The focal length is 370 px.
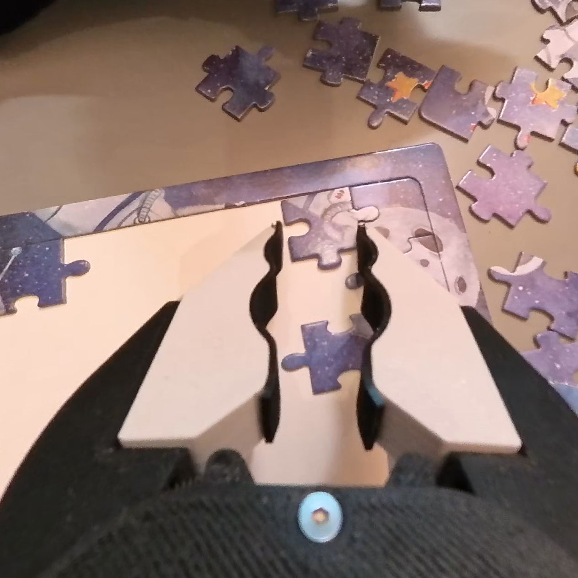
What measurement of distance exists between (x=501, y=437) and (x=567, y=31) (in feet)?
0.679

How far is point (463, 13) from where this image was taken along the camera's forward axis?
0.166 m

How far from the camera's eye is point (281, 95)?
168 mm

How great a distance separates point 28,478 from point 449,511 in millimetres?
63

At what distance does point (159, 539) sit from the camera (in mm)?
52

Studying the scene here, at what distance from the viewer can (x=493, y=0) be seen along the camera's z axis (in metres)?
0.166

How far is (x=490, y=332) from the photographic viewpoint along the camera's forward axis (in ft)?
0.268

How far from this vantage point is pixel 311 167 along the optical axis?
0.162m

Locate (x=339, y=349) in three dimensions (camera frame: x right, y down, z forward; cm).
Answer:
(2.2, 2.3, 14.9)

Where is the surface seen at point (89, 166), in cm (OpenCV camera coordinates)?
(-8.6, -5.6, 17.0)

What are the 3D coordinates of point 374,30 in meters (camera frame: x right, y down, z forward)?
(0.044, -0.128, 0.169)

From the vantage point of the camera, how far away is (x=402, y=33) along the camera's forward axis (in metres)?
0.168

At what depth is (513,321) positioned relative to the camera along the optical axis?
14.6 centimetres

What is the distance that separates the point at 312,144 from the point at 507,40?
11.2cm

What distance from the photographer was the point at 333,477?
0.471 feet
